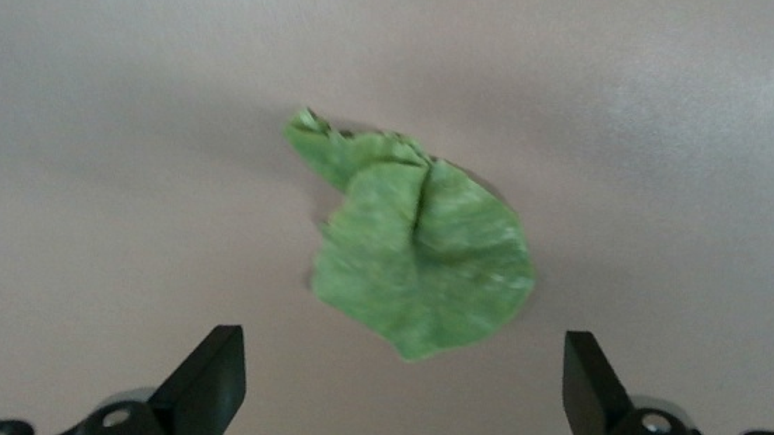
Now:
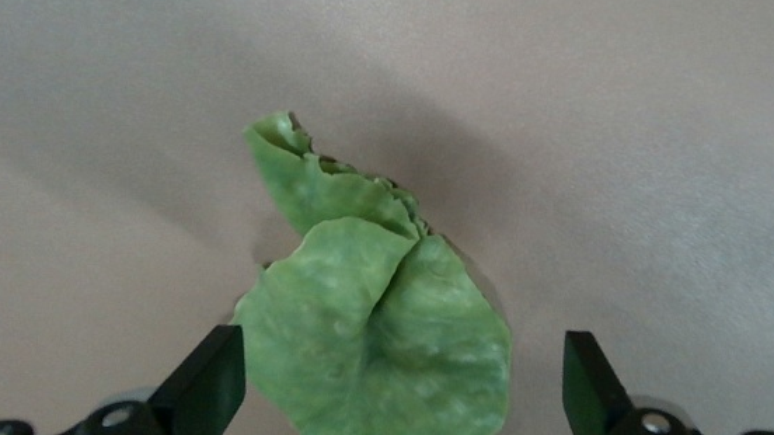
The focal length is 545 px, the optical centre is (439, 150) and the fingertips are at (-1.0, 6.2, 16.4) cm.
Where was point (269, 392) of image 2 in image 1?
[357, 313]
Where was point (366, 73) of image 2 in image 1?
[352, 61]
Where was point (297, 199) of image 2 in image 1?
[333, 166]
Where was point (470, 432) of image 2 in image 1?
[512, 295]
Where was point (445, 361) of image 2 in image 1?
[476, 249]
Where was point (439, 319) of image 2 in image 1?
[461, 219]
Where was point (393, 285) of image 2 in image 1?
[421, 205]
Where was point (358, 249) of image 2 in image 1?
[387, 185]
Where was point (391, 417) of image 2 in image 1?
[451, 301]
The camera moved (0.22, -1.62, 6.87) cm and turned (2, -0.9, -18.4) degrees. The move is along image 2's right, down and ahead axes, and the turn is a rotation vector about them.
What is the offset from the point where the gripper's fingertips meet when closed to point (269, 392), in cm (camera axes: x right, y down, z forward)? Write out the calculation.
In image 1: (357, 313)
Lens distortion: small
Without the rotation = (357, 313) rotated by (-2, 0.9, 18.4) degrees = (314, 300)
Parallax in y = 300 − 392 = -92 px
Pixels from centre = 300 − 150 = 150 px
Depth = (focal length × move down − pixels from centre × move ahead) ÷ parallax = (545 × (-1.62) − 150 × 6.87) ÷ (-92) = (-882.9 − 1030.5) ÷ (-92) = -1913.4 ÷ (-92) = 20.8 cm
Right of the camera = (x − centre x) × depth ÷ focal length = (269 − 439) × 20.8 ÷ 545 = -6.5 cm
Down from the camera = (y − centre y) × depth ÷ focal length = (392 − 150) × 20.8 ÷ 545 = 9.2 cm
From the fingertips = (right, down, depth) − fingertips = (-6.5, 9.2, 20.8) − (-1.0, 6.2, 16.4) = (-5.5, 3.0, 4.4) cm
Is that point where the fingertips would close? no
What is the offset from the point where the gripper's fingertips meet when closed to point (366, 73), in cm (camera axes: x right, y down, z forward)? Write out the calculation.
In image 1: (352, 61)
Lens distortion: small
Without the rotation = (352, 61) rotated by (-2, 0.9, 18.4) degrees = (390, 59)
Parallax in x = 390 − 366 = 24 px
Pixels from centre = 390 − 439 = -49 px
Depth = (focal length × move right − pixels from centre × move ahead) ÷ parallax = (545 × 0.22 − (-49) × 6.87) ÷ 24 = (119.9 − (-336.63)) ÷ 24 = 456.53 ÷ 24 = 19.0 cm
Right of the camera = (x − centre x) × depth ÷ focal length = (366 − 439) × 19.0 ÷ 545 = -2.5 cm
Down from the camera = (y − centre y) × depth ÷ focal length = (73 − 150) × 19.0 ÷ 545 = -2.7 cm
From the fingertips = (right, down, depth) − fingertips = (-2.5, -2.7, 19.0) − (-1.0, 6.2, 16.4) = (-1.5, -8.9, 2.6) cm
Is that point where the fingertips would close? no
